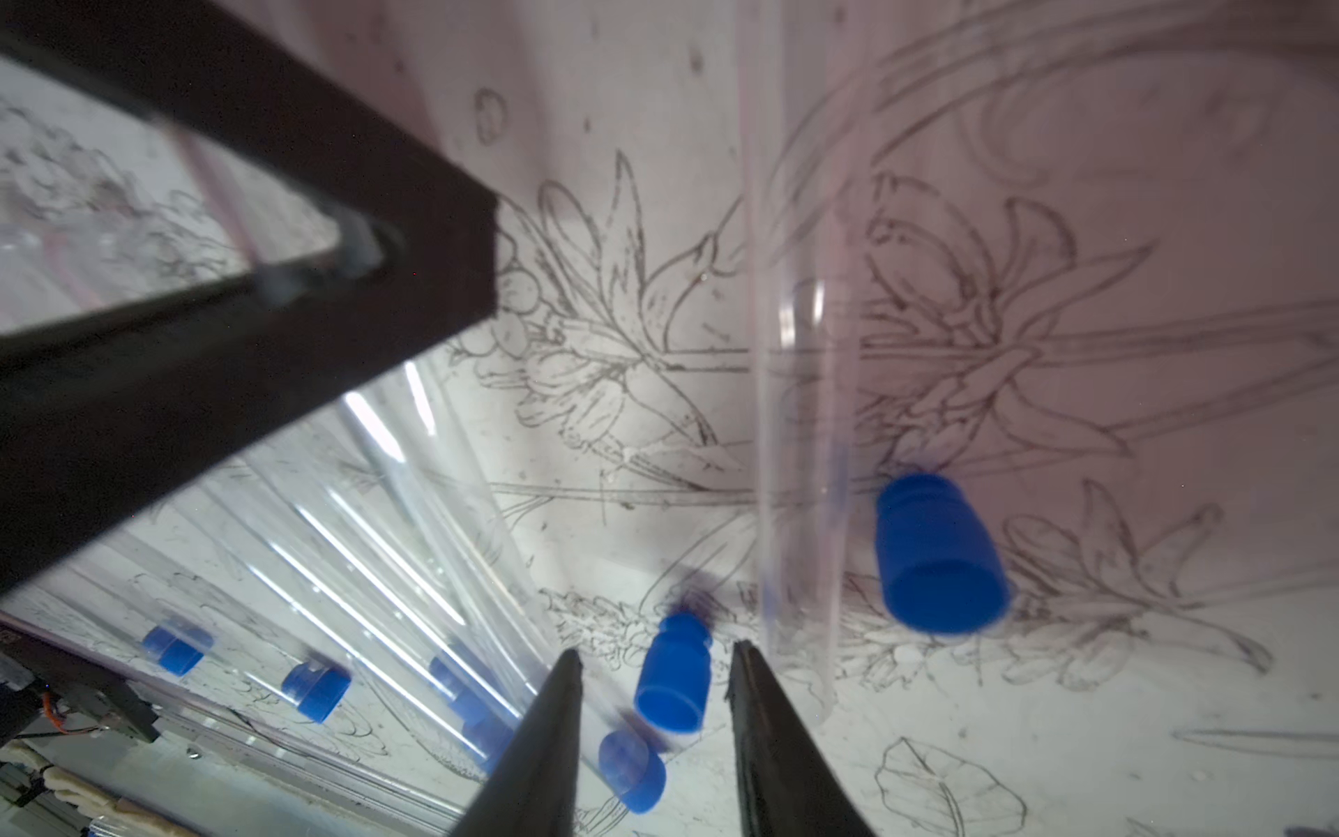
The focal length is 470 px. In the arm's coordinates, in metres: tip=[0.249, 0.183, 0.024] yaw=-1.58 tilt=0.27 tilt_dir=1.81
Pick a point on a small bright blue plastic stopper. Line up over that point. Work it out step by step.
Small bright blue plastic stopper: at (669, 674)
Going straight down, the gripper lands at: (662, 671)
Error right in the picture ≈ 0.002 m
Error up in the picture ≈ 0.000 m
Picture right, in the arm's axes = (cos(yaw), sin(yaw)) = (cos(-1.58), sin(-1.58)) = (-0.009, -1.000)
Picture up, in the arm's axes = (-sin(yaw), cos(yaw)) = (1.000, -0.009)
Move = error right × picture right + error up × picture up = 0.002 × (-0.009, -1.000) + 0.000 × (1.000, -0.009) = (0.000, -0.002) m
Goal = tip + move = (0.249, 0.183) + (0.000, -0.002) = (0.249, 0.181) m
Length of the move = √(0.000² + (-0.002)²) = 0.002 m
Lined up before the move (within 0.02 m)? 0.002 < 0.02, so yes
